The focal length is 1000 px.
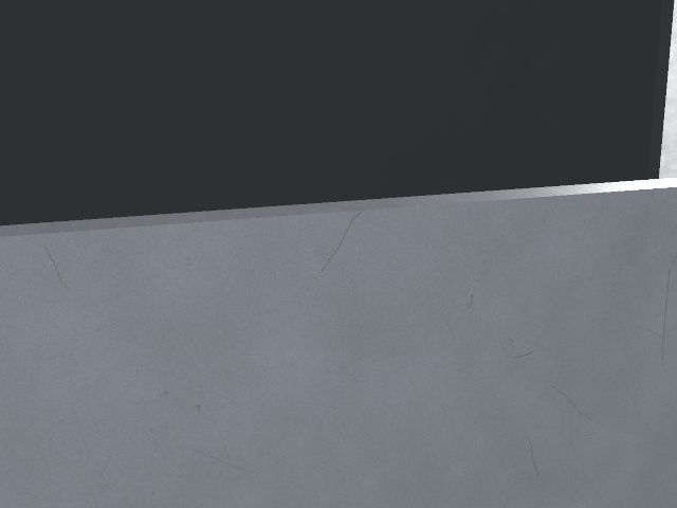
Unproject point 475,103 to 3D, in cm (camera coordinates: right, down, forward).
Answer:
(9.7, -10.7, 70.7)

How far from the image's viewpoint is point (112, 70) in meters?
0.67

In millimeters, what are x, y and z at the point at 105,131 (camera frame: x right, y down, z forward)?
(-160, -84, 682)

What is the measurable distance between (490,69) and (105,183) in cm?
28.1

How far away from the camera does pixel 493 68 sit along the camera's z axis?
0.70m

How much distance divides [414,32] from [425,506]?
1.086 ft

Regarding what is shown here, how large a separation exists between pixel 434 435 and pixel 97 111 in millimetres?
331

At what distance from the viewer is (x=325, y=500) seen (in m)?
0.50

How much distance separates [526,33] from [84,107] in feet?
1.02

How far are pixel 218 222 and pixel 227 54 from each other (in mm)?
262

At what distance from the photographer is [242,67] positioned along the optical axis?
68.1cm

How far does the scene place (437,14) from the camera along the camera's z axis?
68.7 cm

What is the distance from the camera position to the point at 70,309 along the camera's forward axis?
438 mm

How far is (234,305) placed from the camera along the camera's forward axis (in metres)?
0.46

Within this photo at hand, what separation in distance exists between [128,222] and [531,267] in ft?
0.65

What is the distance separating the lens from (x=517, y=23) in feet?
2.28

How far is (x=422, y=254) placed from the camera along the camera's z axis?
0.48 metres

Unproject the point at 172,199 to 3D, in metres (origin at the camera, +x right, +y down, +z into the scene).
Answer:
(-0.117, -0.038, 0.700)
